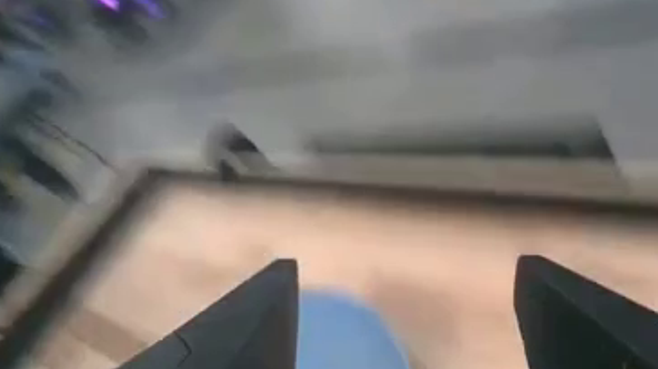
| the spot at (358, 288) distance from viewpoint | 18.7 inches |
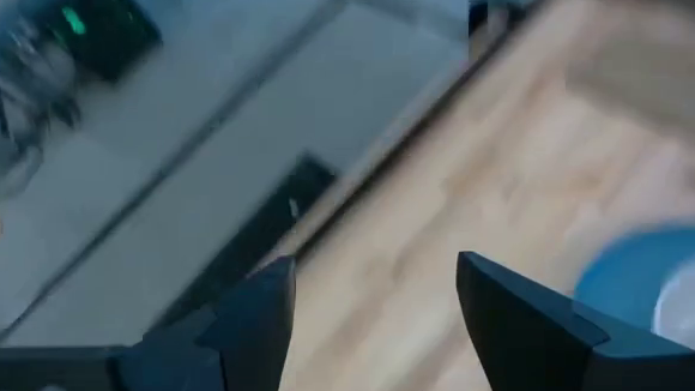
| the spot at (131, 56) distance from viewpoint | 91.6 inches |
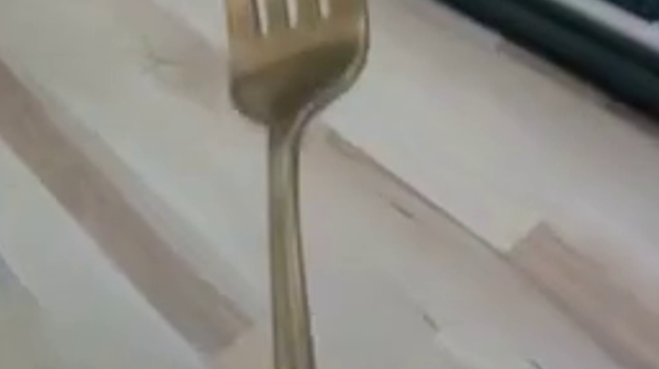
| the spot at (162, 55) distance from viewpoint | 19.8 inches |
